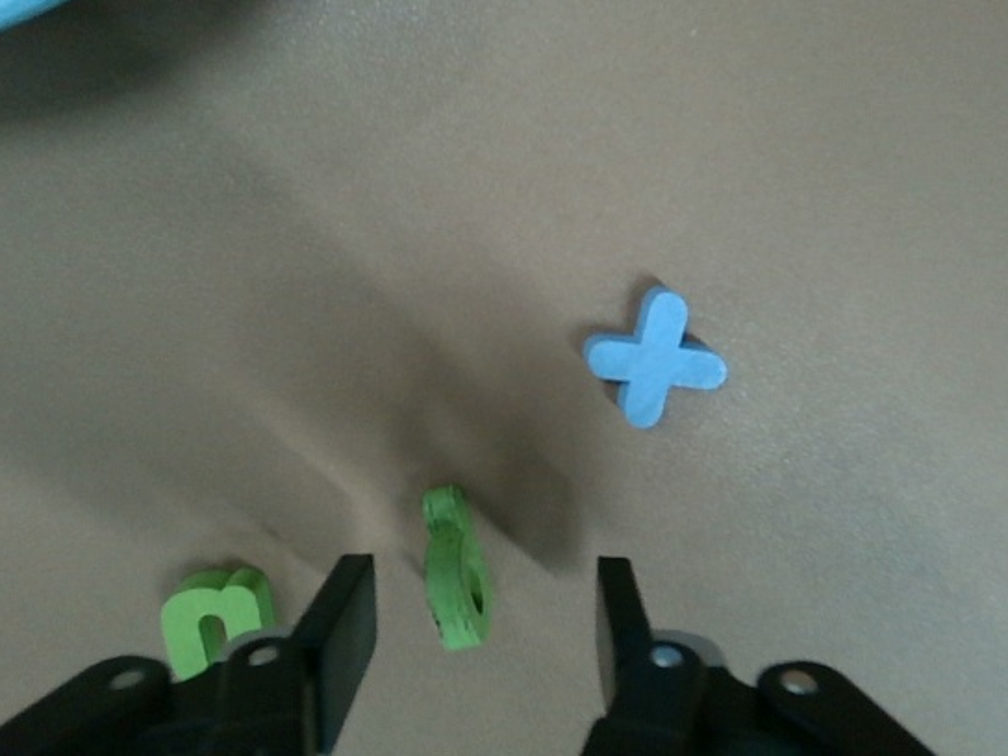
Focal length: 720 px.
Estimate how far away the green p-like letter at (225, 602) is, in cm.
16.5
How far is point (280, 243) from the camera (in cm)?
15.1
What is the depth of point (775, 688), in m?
0.106
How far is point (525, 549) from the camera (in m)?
0.170
